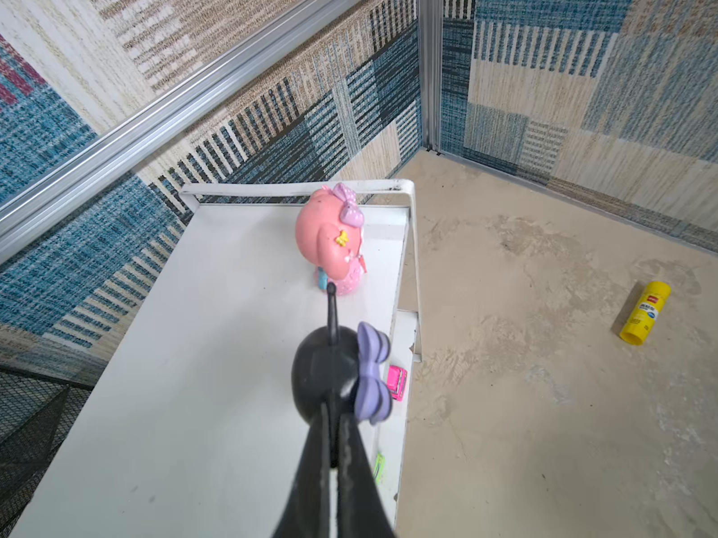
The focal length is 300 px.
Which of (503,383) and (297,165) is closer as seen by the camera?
(503,383)

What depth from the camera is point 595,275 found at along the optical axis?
0.52 metres

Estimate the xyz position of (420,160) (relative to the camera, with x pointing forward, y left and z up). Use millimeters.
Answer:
(733, -146, 247)

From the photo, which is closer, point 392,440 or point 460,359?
point 392,440

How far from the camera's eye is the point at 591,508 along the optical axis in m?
0.38

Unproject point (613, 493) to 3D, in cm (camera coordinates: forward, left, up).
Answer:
(38.6, -29.9, -24.7)

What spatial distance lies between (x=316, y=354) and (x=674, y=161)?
0.66 m

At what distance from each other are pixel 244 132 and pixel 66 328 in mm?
347

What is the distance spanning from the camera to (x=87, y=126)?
295 mm

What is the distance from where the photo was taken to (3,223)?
0.828ft

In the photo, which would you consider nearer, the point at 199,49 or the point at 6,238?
the point at 6,238

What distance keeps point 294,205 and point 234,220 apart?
0.06 m

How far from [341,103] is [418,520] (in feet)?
1.99

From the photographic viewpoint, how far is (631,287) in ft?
1.64

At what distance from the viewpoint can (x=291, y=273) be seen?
8.50 inches

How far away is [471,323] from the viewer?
51.6cm

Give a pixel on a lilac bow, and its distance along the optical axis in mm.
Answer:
(370, 376), 104 mm

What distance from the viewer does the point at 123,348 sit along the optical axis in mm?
212
